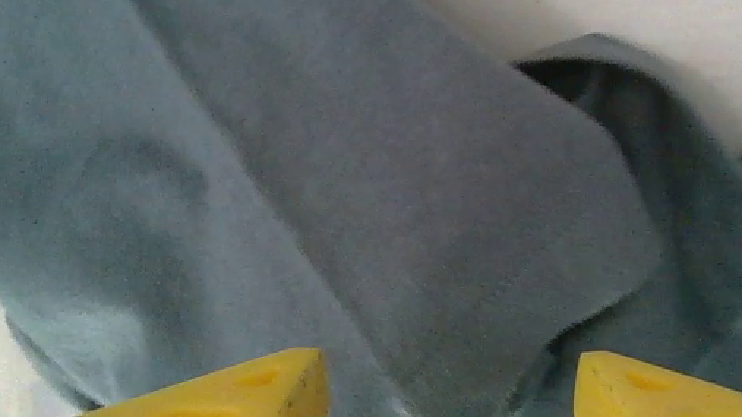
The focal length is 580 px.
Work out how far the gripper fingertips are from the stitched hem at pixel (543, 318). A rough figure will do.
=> Roughly 4 centimeters
